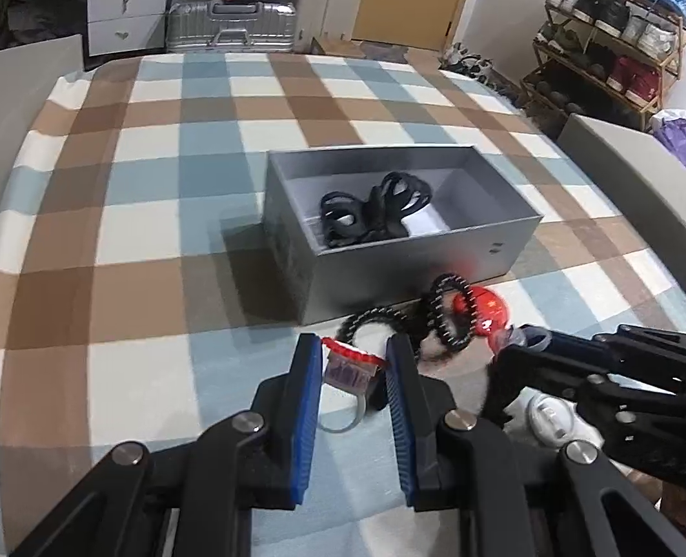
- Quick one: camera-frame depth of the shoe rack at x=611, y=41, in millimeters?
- Somewhere near 1149 millimeters.
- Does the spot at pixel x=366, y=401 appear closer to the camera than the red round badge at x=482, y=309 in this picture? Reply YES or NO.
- YES
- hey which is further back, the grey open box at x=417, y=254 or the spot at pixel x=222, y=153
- The spot at pixel x=222, y=153 is the more distant one.
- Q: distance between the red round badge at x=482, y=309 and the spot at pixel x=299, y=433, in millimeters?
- I get 222 millimeters.
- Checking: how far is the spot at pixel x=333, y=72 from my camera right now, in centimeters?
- Looks like 53 centimeters.
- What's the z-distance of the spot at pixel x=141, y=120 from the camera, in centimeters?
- Close to 36 centimeters.
